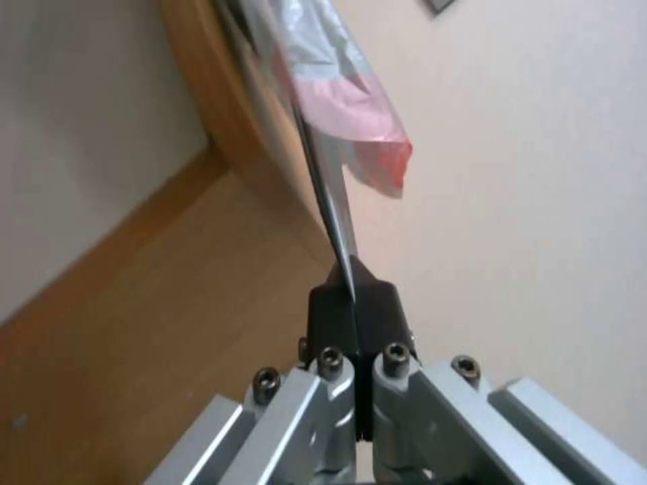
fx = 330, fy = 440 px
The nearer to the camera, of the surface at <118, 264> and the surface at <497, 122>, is the surface at <118, 264>.
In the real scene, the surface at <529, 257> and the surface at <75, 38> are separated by 44.2 cm, point to point.
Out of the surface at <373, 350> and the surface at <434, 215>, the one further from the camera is the surface at <434, 215>.
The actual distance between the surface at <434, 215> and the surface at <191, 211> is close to 36.4 cm.
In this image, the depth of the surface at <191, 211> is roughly 12.4 cm.
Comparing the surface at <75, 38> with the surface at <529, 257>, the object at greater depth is the surface at <529, 257>.
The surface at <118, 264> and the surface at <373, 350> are 10.2 cm apart.
